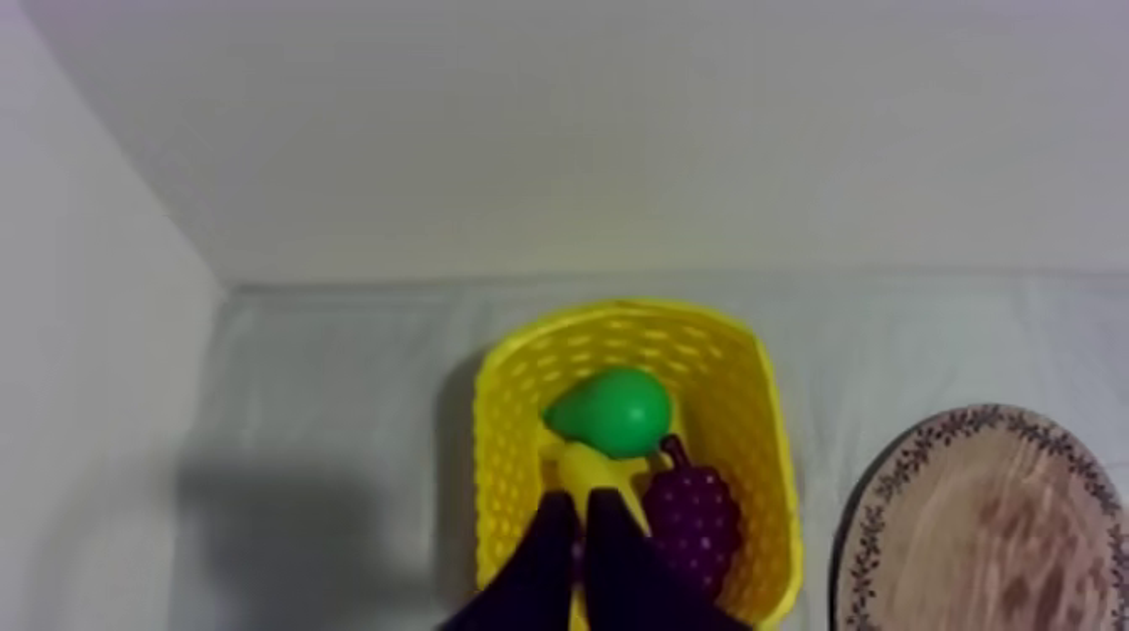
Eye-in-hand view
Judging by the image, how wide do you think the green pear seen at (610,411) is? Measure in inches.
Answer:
~3.0 in
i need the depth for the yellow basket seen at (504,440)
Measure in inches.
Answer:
~16.4 in
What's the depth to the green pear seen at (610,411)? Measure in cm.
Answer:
~42.8 cm
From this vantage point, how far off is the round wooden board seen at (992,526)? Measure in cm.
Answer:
~42.1 cm
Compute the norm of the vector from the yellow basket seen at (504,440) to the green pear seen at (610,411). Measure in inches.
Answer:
~2.8 in
